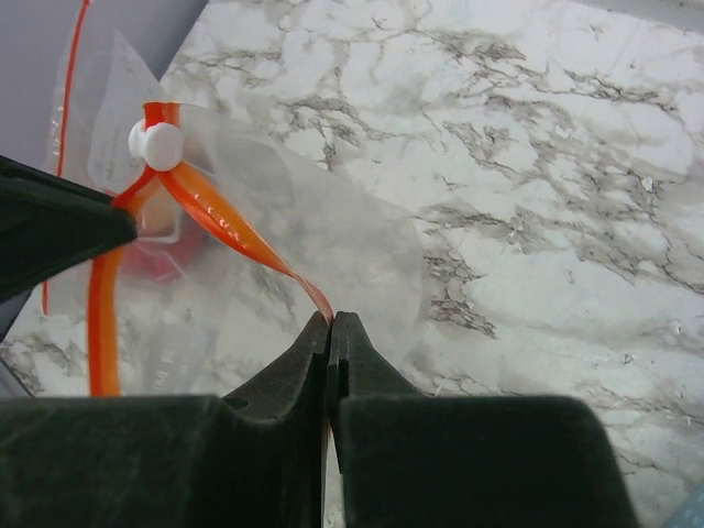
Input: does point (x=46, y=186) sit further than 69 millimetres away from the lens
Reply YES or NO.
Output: YES.
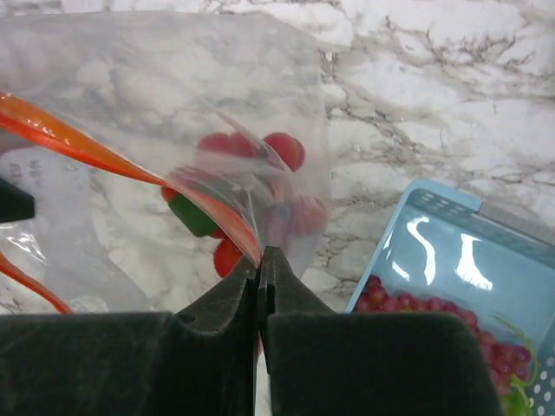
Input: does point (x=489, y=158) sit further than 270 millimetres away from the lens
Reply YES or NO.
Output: YES.
